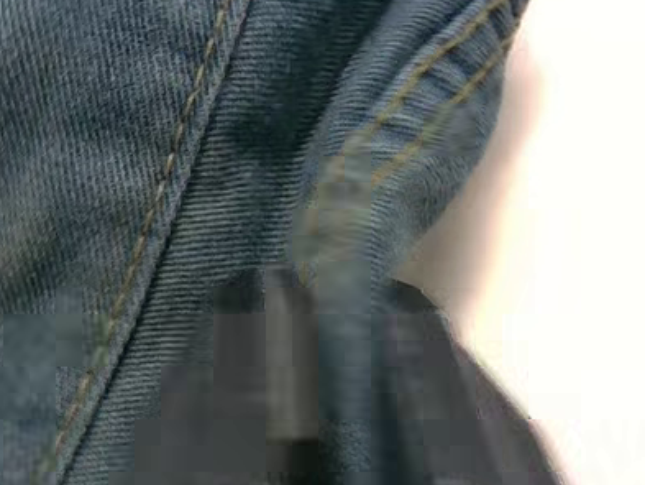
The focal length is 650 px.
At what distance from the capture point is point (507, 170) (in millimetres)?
128

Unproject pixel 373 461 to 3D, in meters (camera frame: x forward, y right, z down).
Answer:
(0.069, 0.005, 0.024)

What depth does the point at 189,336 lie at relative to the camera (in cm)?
9.0

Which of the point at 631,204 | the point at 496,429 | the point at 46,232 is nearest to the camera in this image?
the point at 496,429

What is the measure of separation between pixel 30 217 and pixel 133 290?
0.71 inches

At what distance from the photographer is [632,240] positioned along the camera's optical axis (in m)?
0.118

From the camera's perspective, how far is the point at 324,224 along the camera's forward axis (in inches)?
3.57

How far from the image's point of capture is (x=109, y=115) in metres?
0.090

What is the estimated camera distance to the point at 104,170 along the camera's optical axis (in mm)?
90

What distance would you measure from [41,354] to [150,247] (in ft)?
0.070

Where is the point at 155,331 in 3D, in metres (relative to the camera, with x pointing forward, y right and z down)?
(0.089, -0.024, 0.012)

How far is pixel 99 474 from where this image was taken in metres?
0.081

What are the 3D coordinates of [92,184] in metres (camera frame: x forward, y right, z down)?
(0.090, -0.033, -0.008)

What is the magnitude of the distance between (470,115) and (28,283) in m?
0.070

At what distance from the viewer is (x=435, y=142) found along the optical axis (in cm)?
9.8

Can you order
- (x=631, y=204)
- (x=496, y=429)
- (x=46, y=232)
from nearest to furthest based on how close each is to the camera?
(x=496, y=429), (x=46, y=232), (x=631, y=204)

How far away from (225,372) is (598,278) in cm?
7.7

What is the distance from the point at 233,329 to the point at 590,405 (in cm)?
6.4

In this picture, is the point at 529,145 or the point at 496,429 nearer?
the point at 496,429

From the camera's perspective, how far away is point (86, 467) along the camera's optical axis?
82 millimetres

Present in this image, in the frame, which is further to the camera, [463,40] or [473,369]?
[463,40]

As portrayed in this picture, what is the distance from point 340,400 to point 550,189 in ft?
0.233
